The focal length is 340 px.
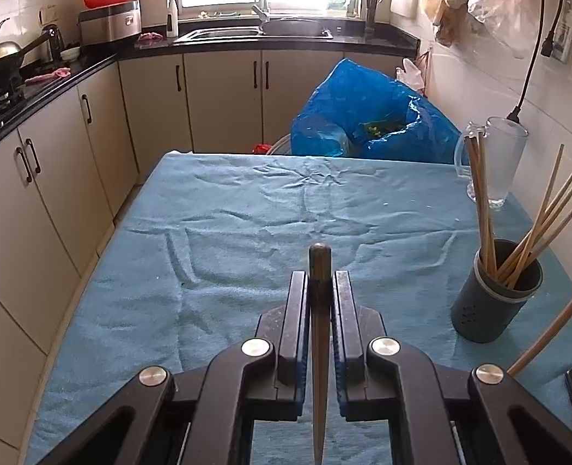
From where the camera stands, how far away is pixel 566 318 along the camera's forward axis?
0.466 ft

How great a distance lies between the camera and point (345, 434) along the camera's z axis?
271 millimetres

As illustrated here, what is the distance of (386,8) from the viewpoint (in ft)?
5.031

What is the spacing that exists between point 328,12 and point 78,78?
1451 mm

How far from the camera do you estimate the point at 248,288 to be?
40.6 cm

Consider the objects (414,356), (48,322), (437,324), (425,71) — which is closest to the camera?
(414,356)

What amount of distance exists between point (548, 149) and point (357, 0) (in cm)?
161.4

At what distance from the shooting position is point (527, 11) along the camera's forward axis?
0.475 metres

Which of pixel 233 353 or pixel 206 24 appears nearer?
pixel 233 353

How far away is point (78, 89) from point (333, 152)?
106.3cm

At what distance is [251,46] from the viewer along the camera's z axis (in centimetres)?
130.8

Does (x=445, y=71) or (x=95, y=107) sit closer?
(x=445, y=71)

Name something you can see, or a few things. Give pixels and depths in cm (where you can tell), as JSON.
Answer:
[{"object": "dark grey holder cup", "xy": [496, 294], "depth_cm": 28.2}, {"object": "glass mug", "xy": [498, 163]}, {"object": "blue cloth", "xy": [242, 223], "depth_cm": 49.6}, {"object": "blue plastic bag", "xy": [367, 119], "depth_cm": 86.5}, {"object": "wooden chopstick", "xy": [318, 375], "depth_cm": 12.5}]

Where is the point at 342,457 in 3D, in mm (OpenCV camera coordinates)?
(45, 208, 254)

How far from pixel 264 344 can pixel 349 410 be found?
26 millimetres

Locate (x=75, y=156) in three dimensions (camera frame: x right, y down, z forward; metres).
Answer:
(-0.865, -0.279, 1.141)

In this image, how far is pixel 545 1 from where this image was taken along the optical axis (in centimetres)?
42.7

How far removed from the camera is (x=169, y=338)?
348 millimetres
